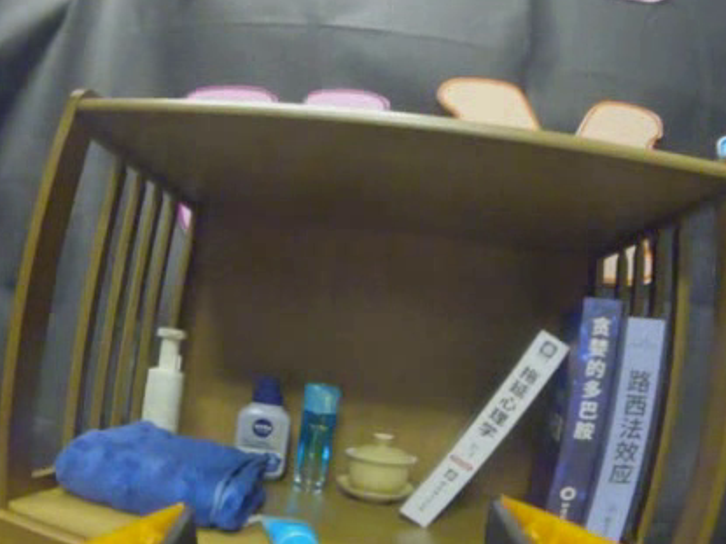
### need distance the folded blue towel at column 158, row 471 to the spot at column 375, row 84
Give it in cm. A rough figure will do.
69 cm

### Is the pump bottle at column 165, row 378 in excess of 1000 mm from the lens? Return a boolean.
false

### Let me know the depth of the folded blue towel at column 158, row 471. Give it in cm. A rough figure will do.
43 cm

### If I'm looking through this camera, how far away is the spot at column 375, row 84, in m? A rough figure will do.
0.83 m

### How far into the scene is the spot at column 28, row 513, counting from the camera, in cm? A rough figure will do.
36 cm

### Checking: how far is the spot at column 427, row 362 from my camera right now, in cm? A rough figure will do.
70 cm

